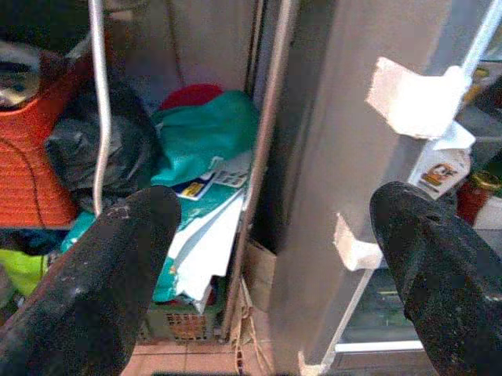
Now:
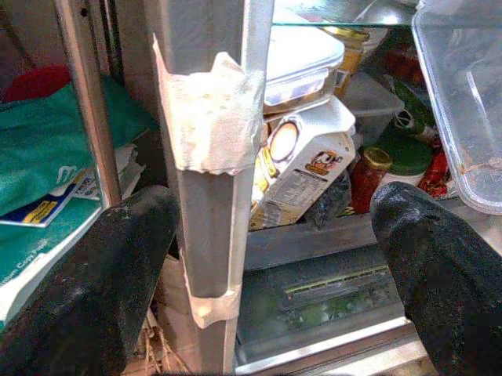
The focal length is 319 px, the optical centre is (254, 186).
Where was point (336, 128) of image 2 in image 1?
[455, 145]
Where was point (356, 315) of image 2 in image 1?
hidden
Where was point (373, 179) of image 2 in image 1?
[481, 198]
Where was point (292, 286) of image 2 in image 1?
[387, 289]
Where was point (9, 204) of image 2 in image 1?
[178, 178]
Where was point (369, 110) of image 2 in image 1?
[482, 136]
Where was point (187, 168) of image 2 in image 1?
[405, 132]
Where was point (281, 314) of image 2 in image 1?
[375, 310]
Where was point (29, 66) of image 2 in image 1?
[181, 83]
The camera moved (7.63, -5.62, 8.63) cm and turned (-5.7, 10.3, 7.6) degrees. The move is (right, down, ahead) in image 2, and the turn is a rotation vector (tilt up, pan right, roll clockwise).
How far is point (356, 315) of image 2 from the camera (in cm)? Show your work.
Same point in image 1: hidden, so can't triangulate
Depth by eye ≈ 44.6 cm
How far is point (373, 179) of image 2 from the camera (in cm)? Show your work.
Same point in image 1: (481, 198)
Lens distortion: small
Without the rotation = (481, 198) rotated by (5.7, -10.3, -7.6) degrees = (402, 143)
Parallax in y = 143 − 179 = -36 px
Pixels from centre = 143 − 186 = -43 px
Depth = (focal length × move down − pixels from centre × move ahead) / parallax = (319 × (-5.62) − (-43) × 8.63) / (-36) = (-1792.78 − (-371.09)) / (-36) = -1421.69 / (-36) = 39.5 cm
